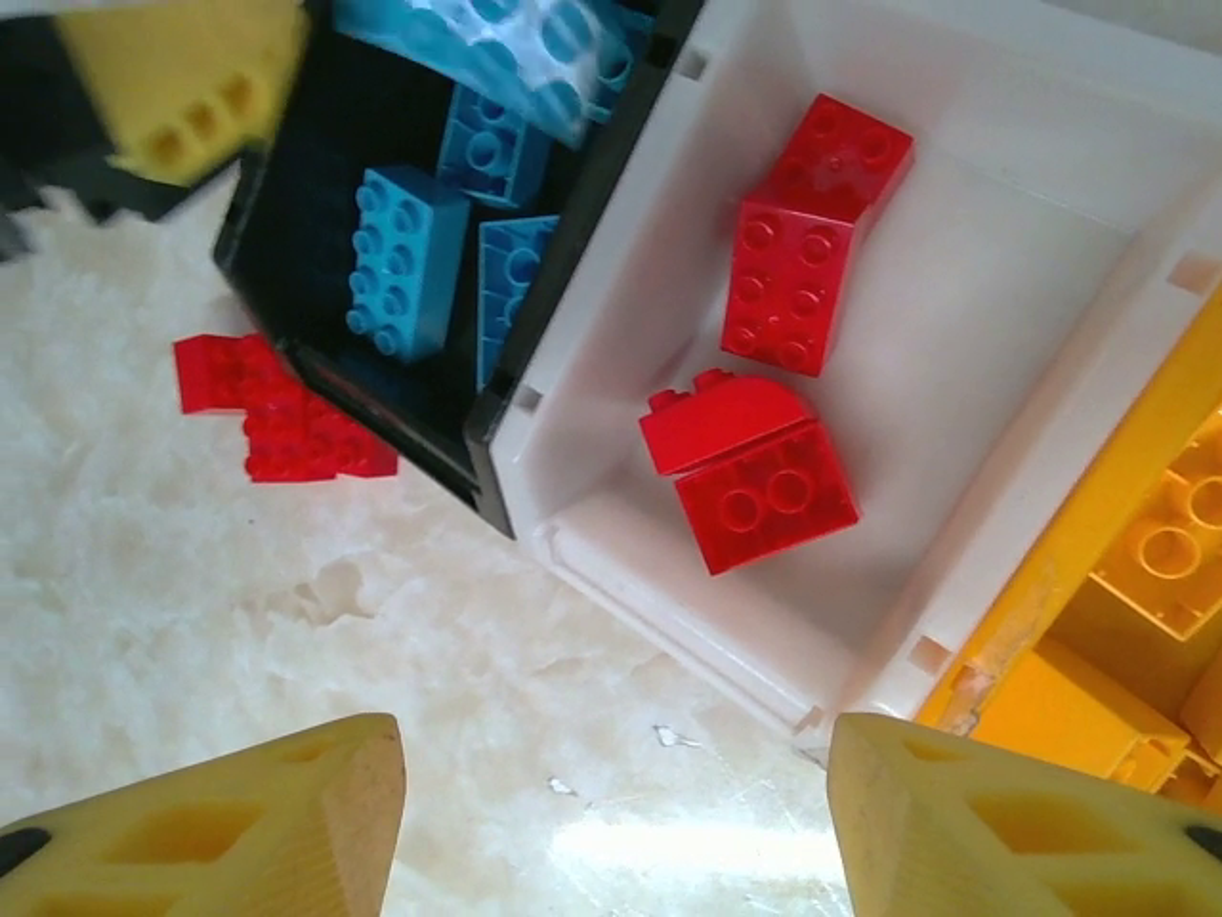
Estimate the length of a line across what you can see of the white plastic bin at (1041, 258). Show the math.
Actual span ≈ 12.1 cm
Opposite edges: (639, 141), (1089, 458)
Span in pixels = √((1089 − 639)² + (458 − 141)²) = 550 px
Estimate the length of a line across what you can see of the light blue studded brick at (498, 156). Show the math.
Actual span ≈ 3.7 cm
Opposite edges: (445, 130), (541, 178)
Span in pixels = √((541 − 445)² + (178 − 130)²) = 107 px
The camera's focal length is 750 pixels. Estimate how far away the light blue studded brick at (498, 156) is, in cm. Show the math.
Distance from the camera = focal length × actual span / span in pixels = 750 × 3.7 / 107 = 25.9 cm
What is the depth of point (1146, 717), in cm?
18.5
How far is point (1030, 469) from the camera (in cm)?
15.2
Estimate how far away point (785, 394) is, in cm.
21.3
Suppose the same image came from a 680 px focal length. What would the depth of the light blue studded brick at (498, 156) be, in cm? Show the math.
Distance from the camera = focal length × actual span / span in pixels = 680 × 3.7 / 107 = 23.5 cm
